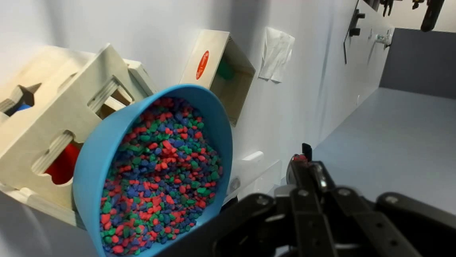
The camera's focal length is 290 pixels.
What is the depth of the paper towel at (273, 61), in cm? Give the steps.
Actual size ≈ 13.6 cm
Endpoints: (269, 80), (281, 30)
Size in pixels = √((281 - 269)² + (80 - 30)²) = 51 px
Depth = focal length · actual size / size in pixels = 290 · 13.6 / 51 = 77.3 cm
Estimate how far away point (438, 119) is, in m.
2.357
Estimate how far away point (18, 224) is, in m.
0.326
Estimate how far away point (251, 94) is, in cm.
74.5
